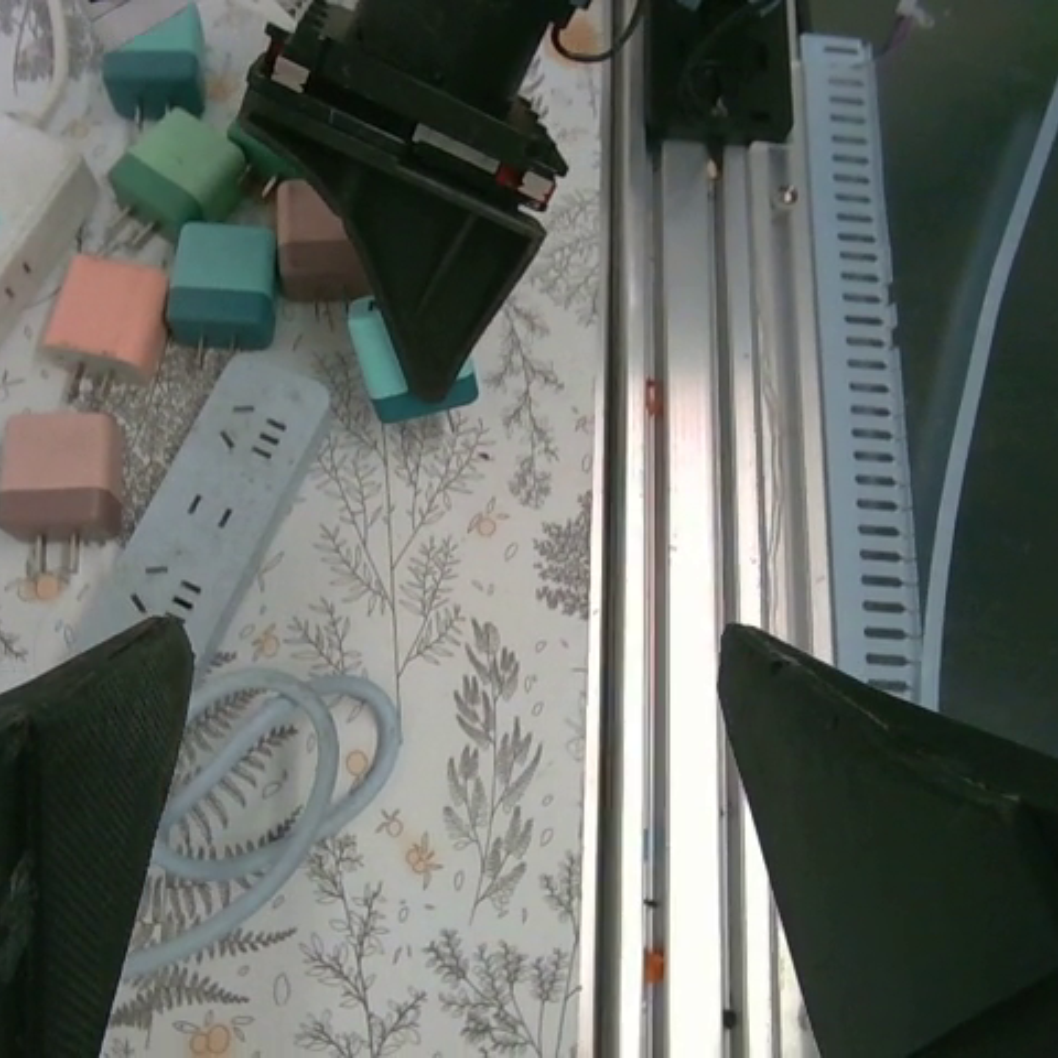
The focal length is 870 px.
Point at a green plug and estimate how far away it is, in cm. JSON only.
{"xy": [179, 177], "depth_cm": 36.1}
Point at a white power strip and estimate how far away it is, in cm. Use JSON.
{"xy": [190, 560], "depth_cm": 31.9}
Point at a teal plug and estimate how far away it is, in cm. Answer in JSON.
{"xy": [155, 76], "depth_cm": 37.5}
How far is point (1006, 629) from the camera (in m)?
0.36
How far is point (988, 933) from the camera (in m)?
0.07
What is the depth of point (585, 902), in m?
0.33
